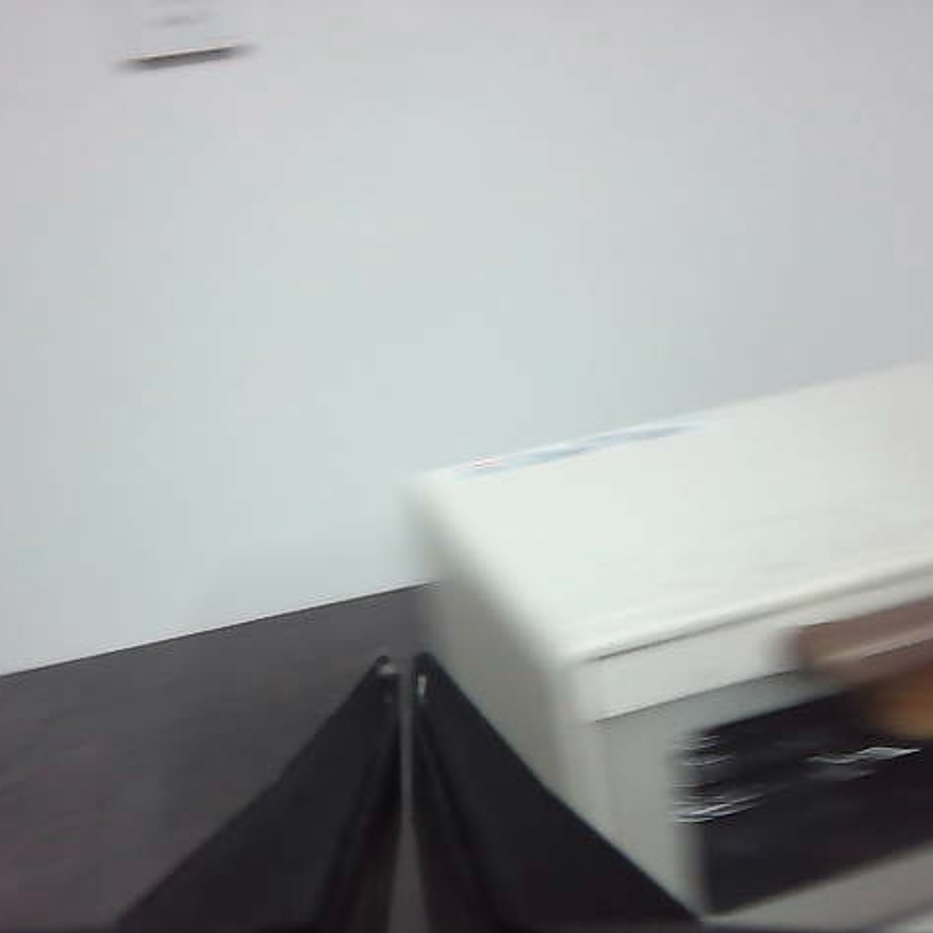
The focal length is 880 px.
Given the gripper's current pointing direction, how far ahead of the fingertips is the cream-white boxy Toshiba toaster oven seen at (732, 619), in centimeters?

15.6 centimeters.

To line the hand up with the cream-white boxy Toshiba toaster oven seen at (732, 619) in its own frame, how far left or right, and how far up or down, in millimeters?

113 millimeters to the right and 85 millimeters down.

